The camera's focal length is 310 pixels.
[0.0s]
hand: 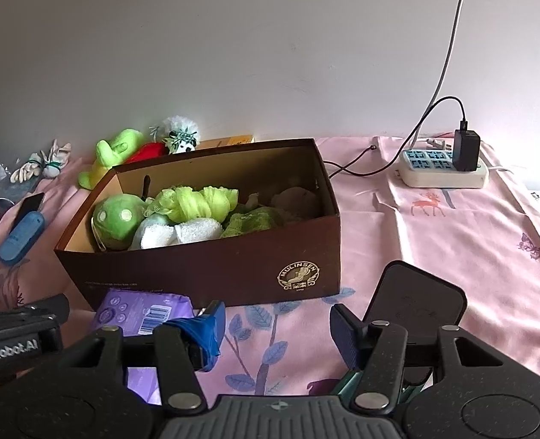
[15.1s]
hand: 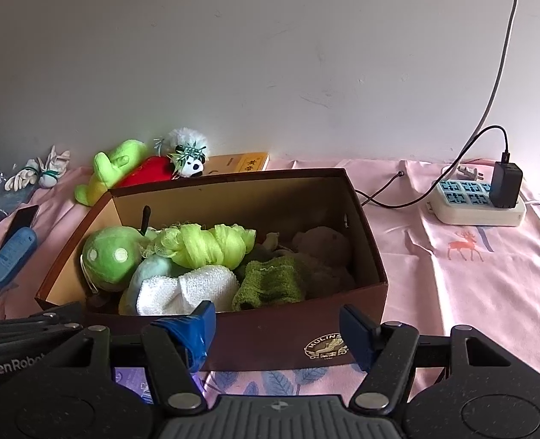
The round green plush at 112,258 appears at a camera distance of 0.313 m.
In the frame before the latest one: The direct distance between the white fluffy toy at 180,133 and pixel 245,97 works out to 0.169 m.
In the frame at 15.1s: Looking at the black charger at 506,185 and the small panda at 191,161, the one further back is the small panda.
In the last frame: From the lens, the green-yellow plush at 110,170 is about 0.586 m away.
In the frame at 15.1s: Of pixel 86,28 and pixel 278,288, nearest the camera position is pixel 278,288.
